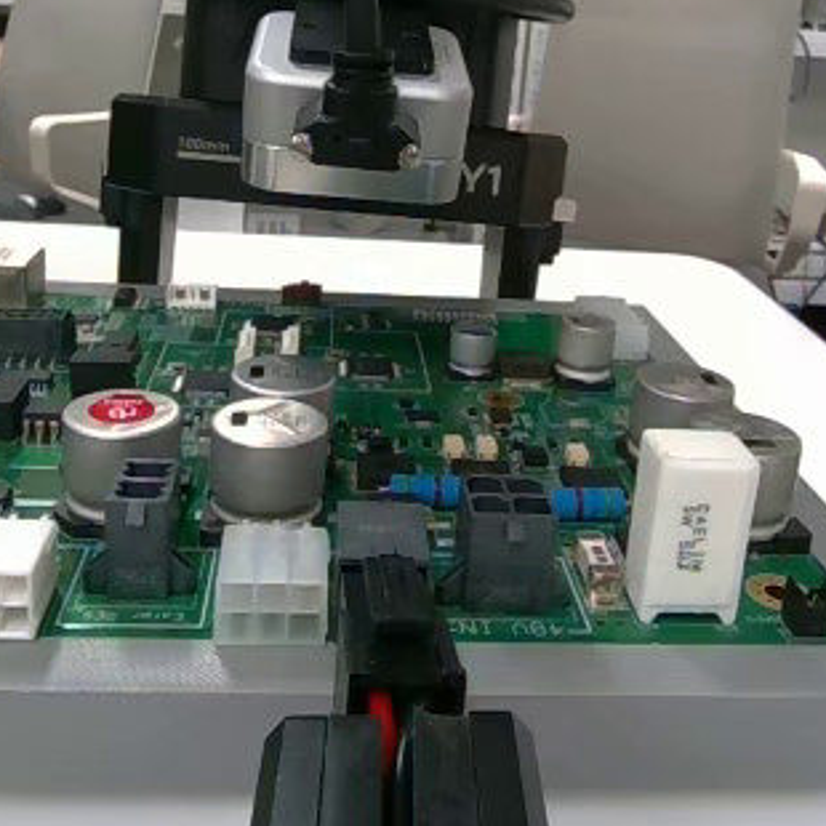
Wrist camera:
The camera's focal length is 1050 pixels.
Question: Of the white block near (x=694, y=523) and the board near (x=409, y=422), which has the smaller depth? Use a full sentence.
Answer: Comparing the white block near (x=694, y=523) and the board near (x=409, y=422), the smaller distance from the camera belongs to the white block.

Question: Length of the white block near (x=694, y=523) (longest side)? Measure in m. Use a full sentence.
Answer: The actual length of the white block near (x=694, y=523) is close to 0.026 m.

Question: Would you mind estimating how wide the white block near (x=694, y=523) is? Measure in m. Use a full sentence.
Answer: The white block near (x=694, y=523) is roughly 0.017 m across.

Question: Please work out how wide the white connector near (x=275, y=584) is. Measure in m. Use a full sentence.
Answer: The white connector near (x=275, y=584) is approximately 0.014 m in width.

